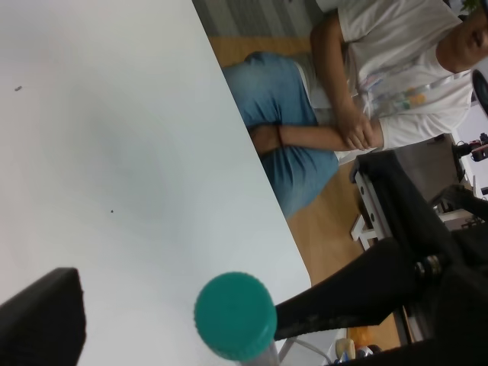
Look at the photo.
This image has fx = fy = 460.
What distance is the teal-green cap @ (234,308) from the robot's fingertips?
About 1.5 centimetres
